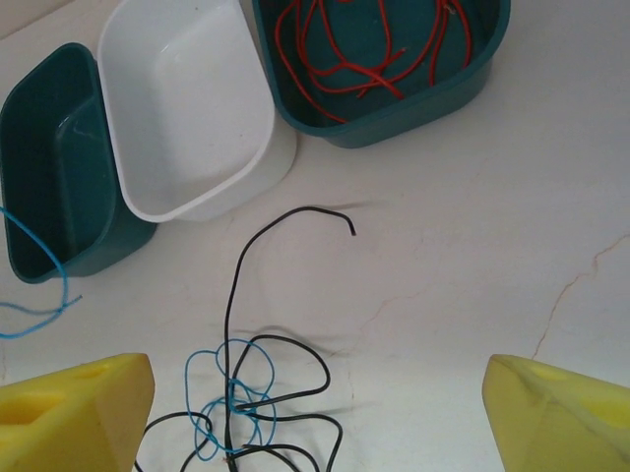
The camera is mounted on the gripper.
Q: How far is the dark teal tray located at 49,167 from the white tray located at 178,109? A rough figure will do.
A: Around 20 cm.
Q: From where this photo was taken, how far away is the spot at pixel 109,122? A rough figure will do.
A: Around 36 cm.
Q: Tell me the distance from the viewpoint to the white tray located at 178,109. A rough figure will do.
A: Around 42 cm.
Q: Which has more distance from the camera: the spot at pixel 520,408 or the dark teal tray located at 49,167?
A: The dark teal tray located at 49,167.
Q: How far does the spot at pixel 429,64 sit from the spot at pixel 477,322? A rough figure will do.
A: Around 20 cm.
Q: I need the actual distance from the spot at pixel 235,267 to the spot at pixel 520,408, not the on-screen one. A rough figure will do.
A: Around 30 cm.
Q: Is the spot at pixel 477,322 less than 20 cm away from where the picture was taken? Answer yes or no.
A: No.
